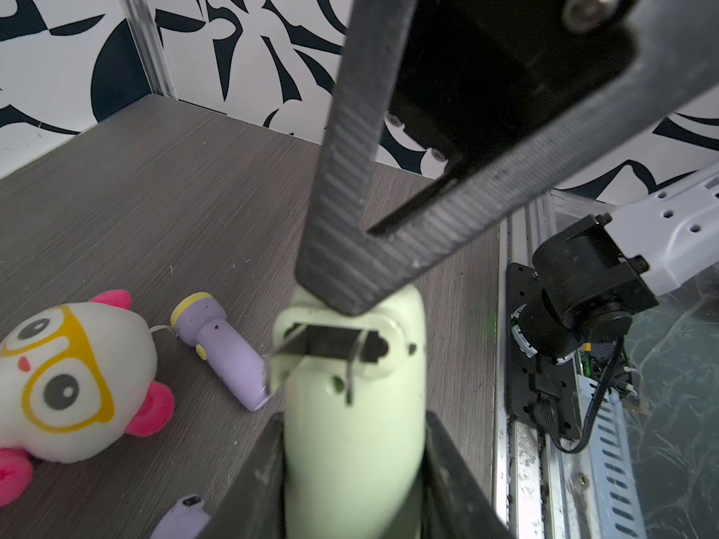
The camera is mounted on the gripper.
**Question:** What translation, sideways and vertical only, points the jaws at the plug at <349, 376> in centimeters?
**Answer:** right: 0, up: 4

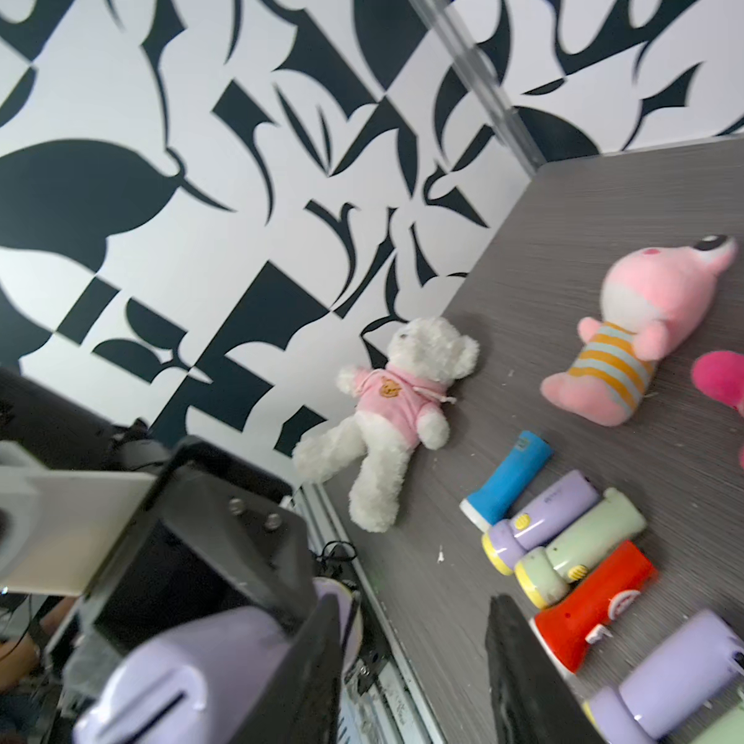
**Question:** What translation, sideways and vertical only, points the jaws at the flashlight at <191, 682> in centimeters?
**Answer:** left: 6, down: 2

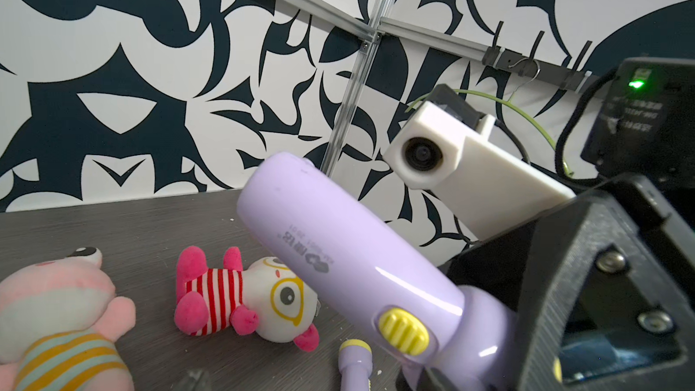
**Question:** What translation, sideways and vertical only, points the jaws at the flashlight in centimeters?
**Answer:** right: 2, up: 3

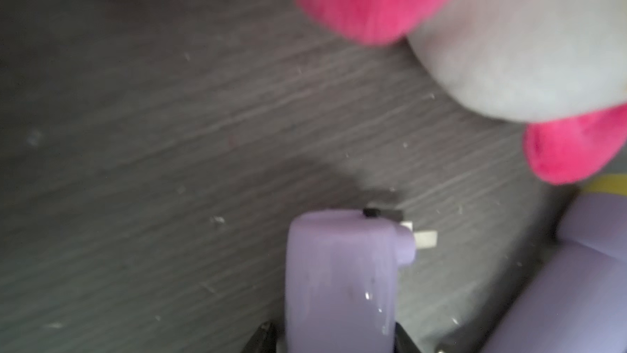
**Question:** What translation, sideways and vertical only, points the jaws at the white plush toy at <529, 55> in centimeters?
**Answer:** right: 4, up: 9

